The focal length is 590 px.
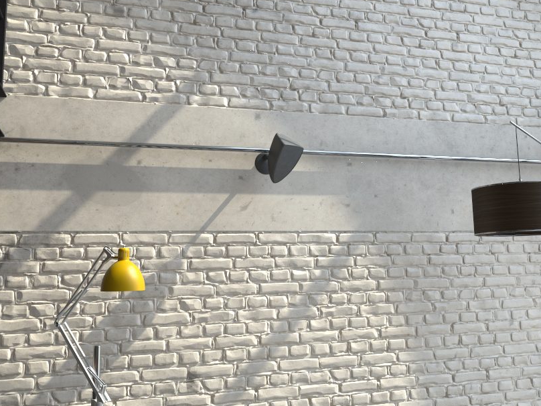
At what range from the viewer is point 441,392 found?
12.9 feet

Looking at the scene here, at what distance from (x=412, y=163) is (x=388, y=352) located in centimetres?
128

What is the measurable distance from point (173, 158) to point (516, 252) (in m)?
2.51

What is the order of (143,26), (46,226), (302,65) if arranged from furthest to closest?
(302,65) > (143,26) > (46,226)

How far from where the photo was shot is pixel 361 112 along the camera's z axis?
4.00 metres

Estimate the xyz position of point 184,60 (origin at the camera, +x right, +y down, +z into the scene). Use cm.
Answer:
(-54, -89, 370)

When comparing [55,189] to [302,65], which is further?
[302,65]

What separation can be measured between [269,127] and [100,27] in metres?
1.20

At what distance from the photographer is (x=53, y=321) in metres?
3.34

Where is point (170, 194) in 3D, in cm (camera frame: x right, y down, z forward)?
(-60, -5, 358)

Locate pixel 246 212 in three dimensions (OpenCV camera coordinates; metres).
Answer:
(-0.15, 0.06, 3.70)

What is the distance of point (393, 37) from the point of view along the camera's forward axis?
4.14m

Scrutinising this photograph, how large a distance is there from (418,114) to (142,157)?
6.32 ft

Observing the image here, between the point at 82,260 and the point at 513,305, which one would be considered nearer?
the point at 82,260

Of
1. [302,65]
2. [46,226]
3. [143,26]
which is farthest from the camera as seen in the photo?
[302,65]

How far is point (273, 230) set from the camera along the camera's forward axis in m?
3.74

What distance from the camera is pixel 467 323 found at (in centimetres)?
405

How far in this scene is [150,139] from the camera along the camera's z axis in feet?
11.8

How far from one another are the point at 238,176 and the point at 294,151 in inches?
16.5

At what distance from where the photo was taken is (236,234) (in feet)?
12.0

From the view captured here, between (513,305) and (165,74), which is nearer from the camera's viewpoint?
(165,74)

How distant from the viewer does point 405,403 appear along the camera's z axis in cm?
385

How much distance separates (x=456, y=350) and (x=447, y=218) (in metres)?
0.89
